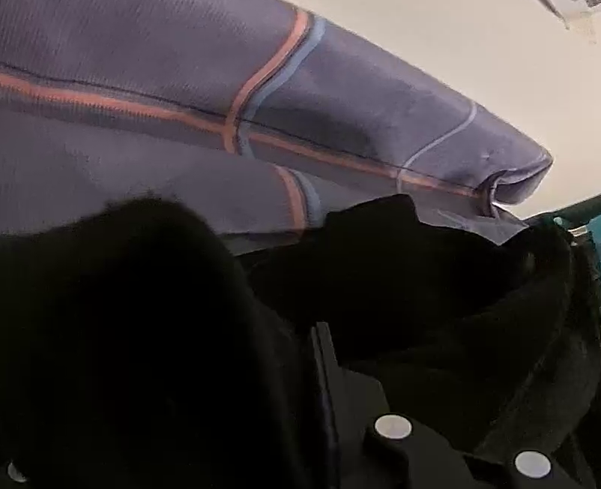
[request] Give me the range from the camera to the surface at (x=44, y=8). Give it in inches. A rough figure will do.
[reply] 5 inches
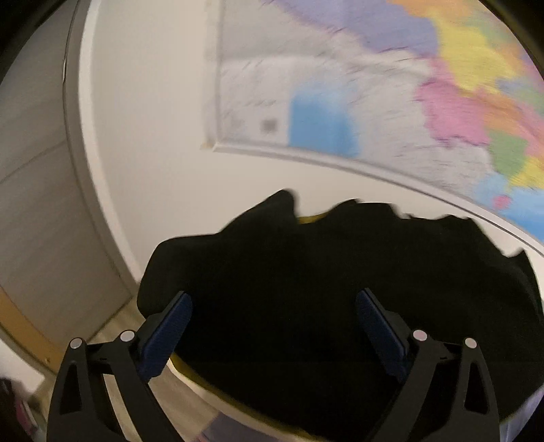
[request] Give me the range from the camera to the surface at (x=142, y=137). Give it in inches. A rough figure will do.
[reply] 18 inches
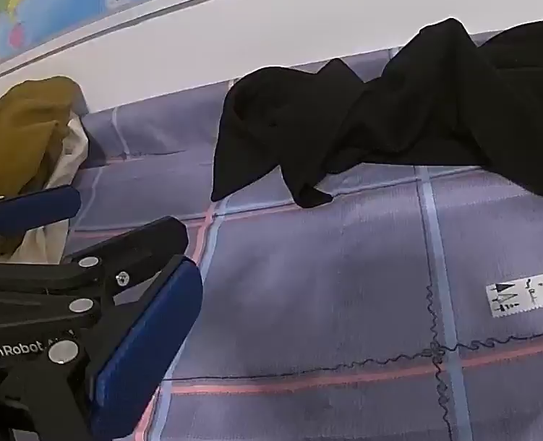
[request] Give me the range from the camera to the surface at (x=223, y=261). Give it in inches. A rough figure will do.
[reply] 11 inches
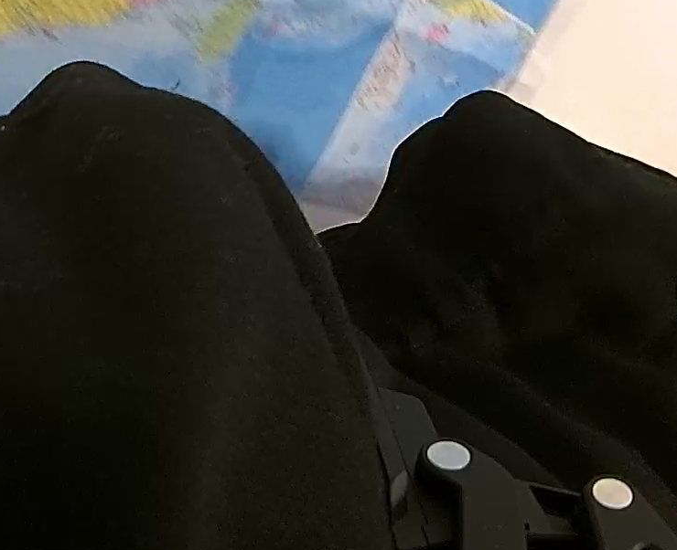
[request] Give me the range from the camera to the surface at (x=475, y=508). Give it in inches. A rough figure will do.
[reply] 3 inches
